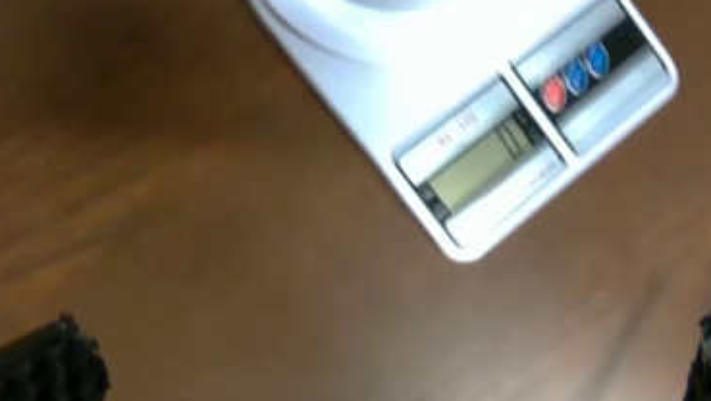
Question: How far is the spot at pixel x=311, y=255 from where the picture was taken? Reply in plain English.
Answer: The spot at pixel x=311, y=255 has a depth from the camera of 30.4 cm.

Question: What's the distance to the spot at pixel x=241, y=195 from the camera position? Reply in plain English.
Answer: Measured from the camera, the spot at pixel x=241, y=195 is 30.6 cm away.

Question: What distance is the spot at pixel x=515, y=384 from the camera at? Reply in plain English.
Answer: In this image, the depth of the spot at pixel x=515, y=384 is roughly 30.2 cm.

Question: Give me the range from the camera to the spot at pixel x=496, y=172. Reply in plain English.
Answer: The spot at pixel x=496, y=172 has a depth from the camera of 29.2 cm.

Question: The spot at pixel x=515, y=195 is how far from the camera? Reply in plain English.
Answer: Along the camera's viewing axis, the spot at pixel x=515, y=195 is 29.3 cm out.

